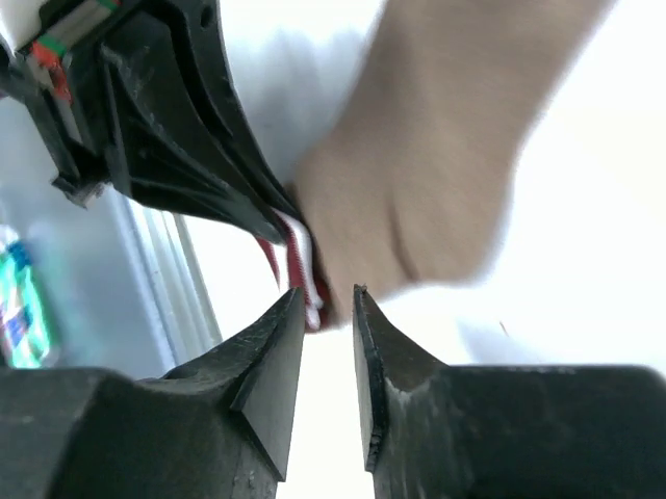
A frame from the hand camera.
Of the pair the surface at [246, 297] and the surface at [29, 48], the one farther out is the surface at [246, 297].
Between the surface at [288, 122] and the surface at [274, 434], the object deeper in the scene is the surface at [288, 122].
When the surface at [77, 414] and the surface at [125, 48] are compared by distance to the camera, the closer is the surface at [77, 414].
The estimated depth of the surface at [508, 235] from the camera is 164 millimetres.
